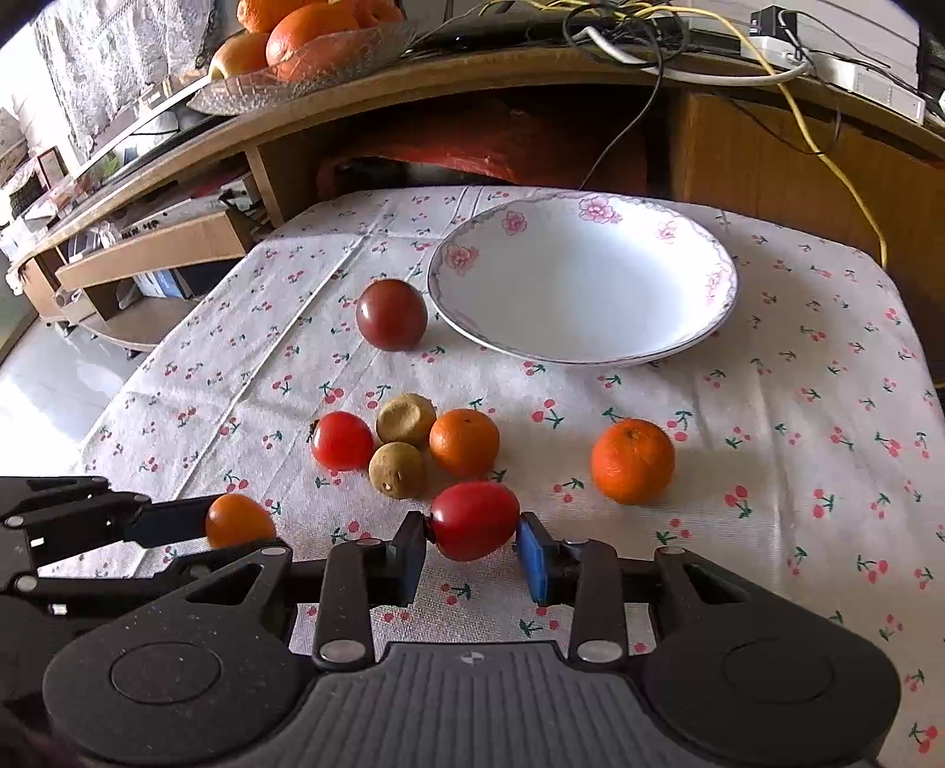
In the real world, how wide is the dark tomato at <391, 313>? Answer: 4.1 cm
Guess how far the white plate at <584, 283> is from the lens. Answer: 26.5 cm
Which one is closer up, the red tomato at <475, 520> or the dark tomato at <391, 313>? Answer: the red tomato
